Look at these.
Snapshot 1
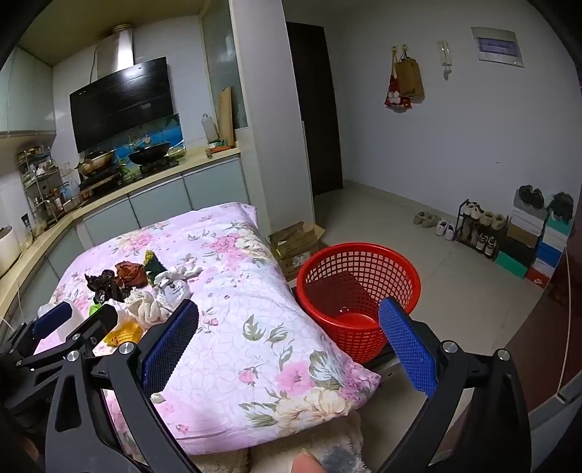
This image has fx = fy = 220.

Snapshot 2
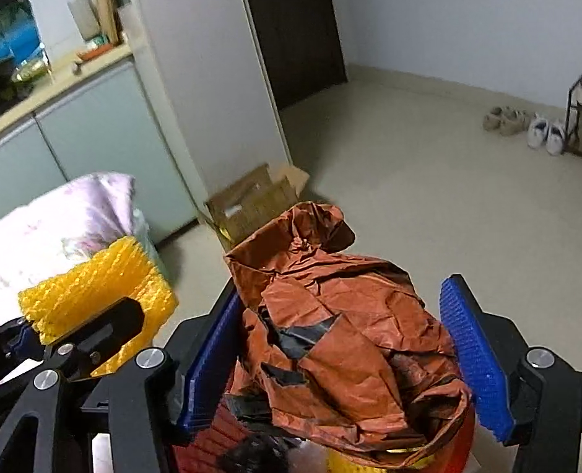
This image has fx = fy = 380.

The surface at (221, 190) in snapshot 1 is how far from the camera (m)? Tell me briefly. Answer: Around 1.36 m.
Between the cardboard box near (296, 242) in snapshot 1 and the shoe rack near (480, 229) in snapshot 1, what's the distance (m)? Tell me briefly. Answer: My estimate is 1.34 m.
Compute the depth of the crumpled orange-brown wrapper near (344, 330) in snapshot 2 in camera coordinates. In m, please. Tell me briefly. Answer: 0.10 m from the camera.
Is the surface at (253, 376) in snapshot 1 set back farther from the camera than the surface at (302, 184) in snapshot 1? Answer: no
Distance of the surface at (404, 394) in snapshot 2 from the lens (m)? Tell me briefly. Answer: That's 0.09 m.
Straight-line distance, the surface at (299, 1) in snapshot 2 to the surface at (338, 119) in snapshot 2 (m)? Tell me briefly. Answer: That's roughly 0.79 m.
